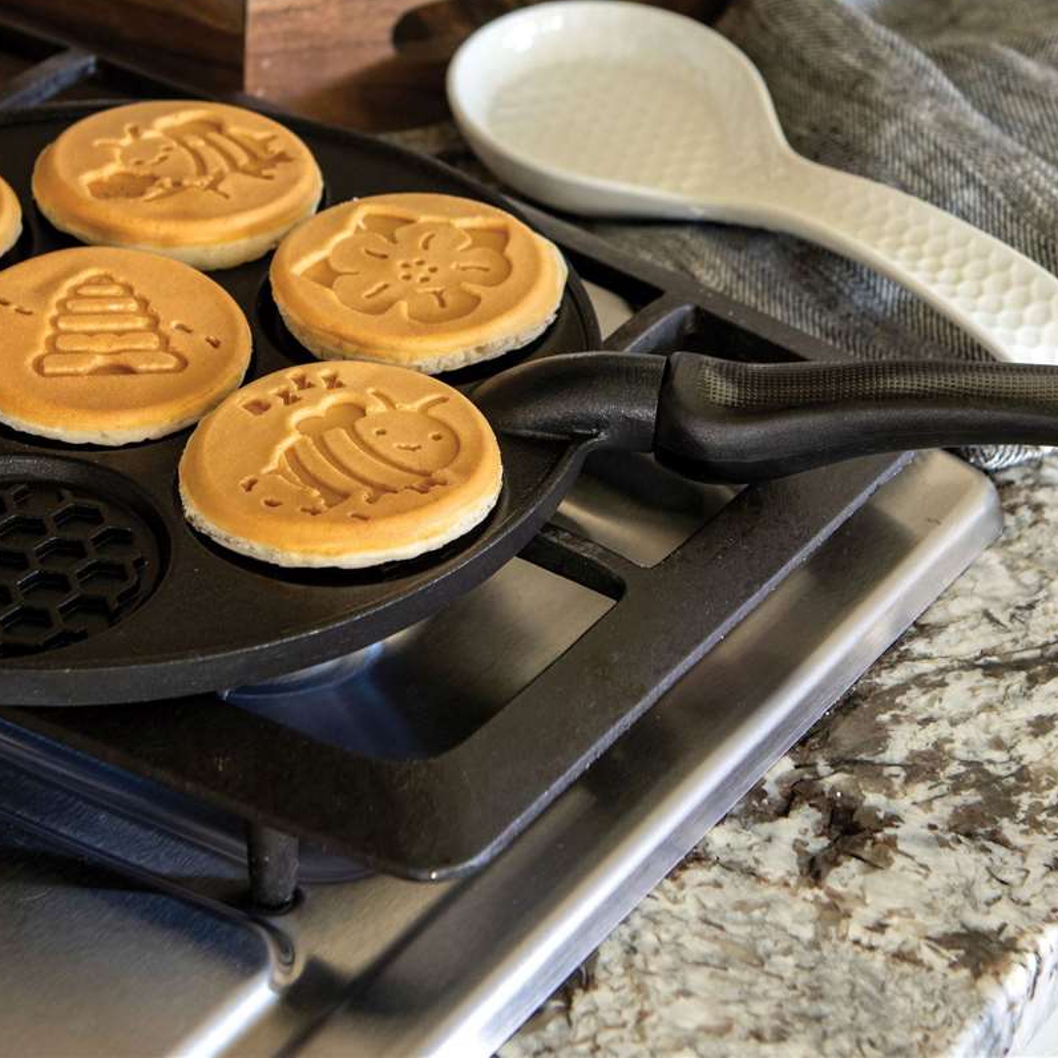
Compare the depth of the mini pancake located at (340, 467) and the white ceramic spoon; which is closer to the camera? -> mini pancake
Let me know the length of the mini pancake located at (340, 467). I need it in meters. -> 0.081
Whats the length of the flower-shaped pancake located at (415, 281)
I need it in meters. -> 0.080
